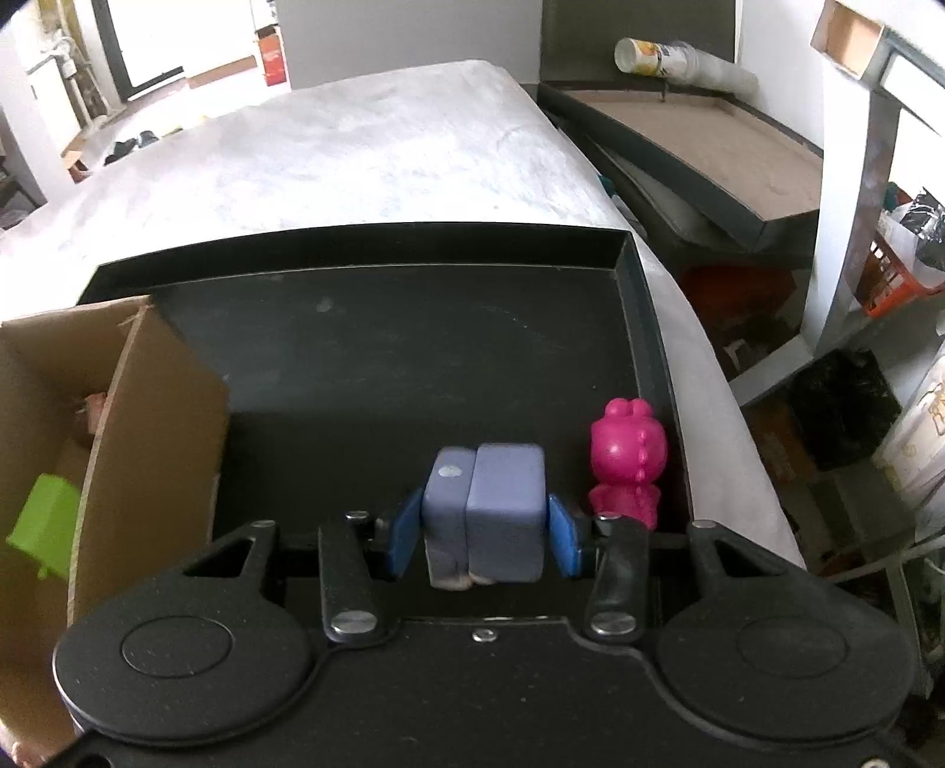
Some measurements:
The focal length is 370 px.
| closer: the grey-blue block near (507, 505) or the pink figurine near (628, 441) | grey-blue block |
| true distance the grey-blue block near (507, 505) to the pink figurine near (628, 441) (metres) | 0.056 |
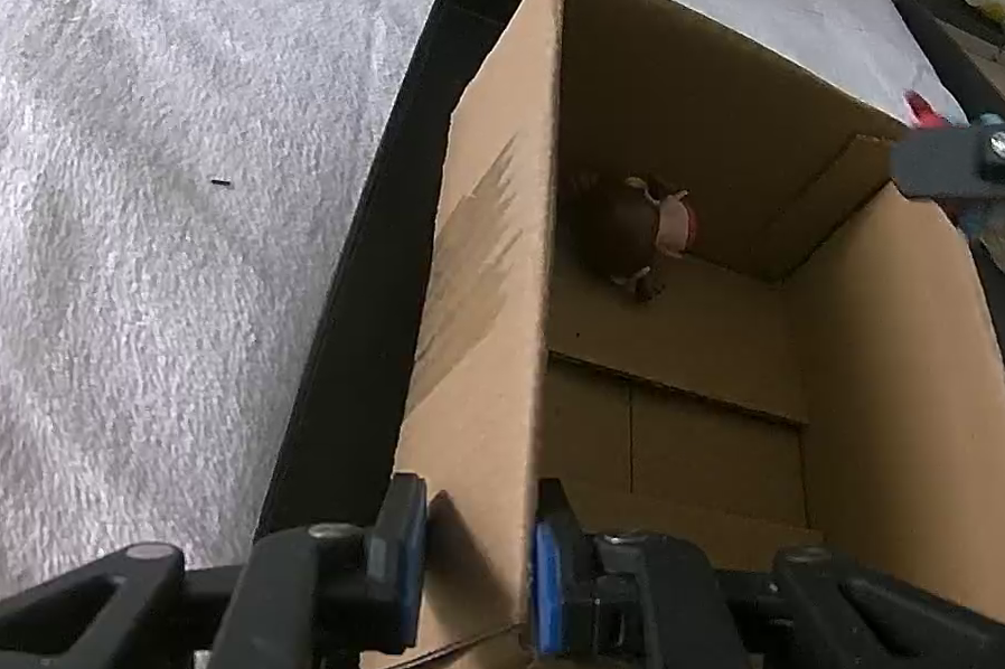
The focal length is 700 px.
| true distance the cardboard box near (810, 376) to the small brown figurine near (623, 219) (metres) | 0.102 |
